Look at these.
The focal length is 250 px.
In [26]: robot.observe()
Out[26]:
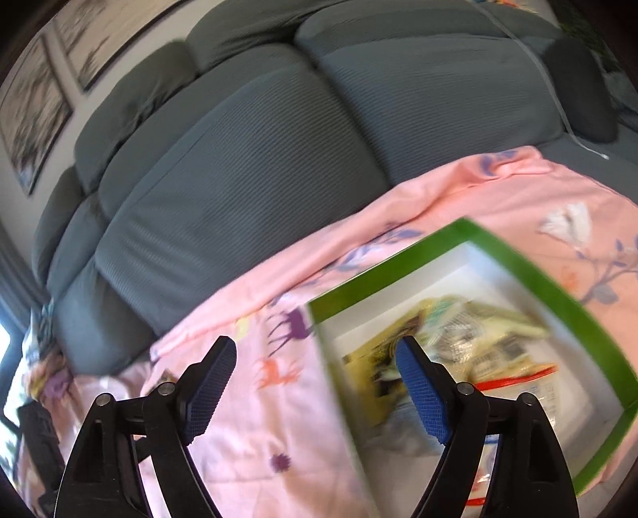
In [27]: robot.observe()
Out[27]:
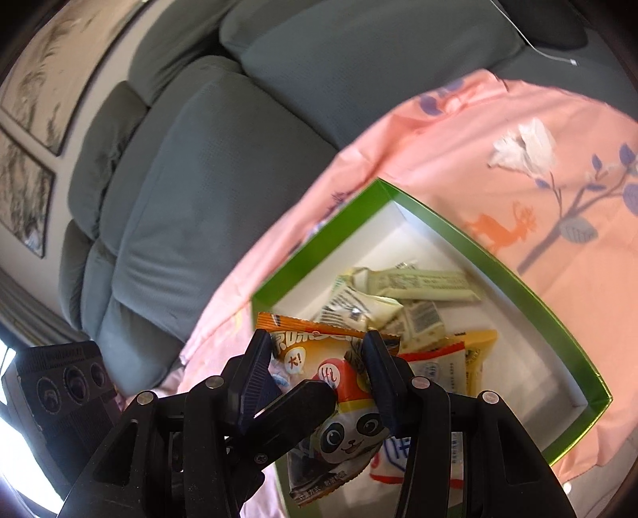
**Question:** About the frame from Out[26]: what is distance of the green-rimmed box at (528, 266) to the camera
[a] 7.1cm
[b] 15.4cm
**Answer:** [b] 15.4cm

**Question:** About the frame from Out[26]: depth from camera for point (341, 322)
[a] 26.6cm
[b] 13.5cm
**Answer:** [a] 26.6cm

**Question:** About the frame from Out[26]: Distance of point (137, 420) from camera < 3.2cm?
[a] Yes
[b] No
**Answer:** [b] No

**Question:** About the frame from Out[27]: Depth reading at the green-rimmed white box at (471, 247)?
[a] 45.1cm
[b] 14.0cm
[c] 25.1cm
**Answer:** [b] 14.0cm

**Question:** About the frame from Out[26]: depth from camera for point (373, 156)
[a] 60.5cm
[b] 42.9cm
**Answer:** [b] 42.9cm

